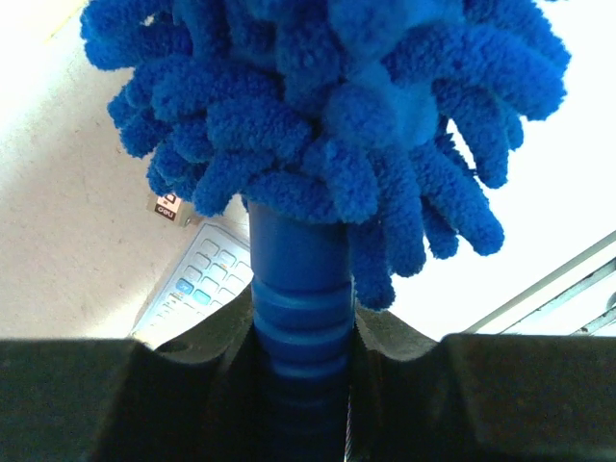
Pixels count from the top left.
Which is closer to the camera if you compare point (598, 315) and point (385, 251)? point (385, 251)
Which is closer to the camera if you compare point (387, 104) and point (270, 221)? point (387, 104)
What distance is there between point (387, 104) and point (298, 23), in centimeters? 2.0
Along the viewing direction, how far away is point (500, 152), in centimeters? 7.8
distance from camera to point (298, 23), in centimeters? 6.3
